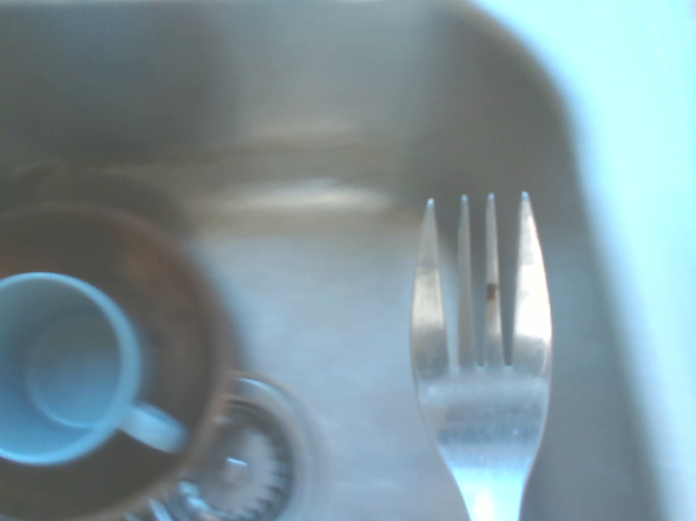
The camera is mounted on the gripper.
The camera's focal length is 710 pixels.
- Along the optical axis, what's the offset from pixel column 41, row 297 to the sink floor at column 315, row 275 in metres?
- 0.075 metres
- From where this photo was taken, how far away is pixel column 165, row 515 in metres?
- 0.442 metres
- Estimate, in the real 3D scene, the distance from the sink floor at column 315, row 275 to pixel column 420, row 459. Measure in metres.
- 0.133 metres
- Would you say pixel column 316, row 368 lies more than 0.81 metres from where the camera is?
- no
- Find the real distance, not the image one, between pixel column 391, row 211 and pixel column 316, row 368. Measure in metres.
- 0.114 metres
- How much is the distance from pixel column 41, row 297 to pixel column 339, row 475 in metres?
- 0.204 metres
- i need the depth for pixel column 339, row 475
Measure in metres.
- 0.445 metres
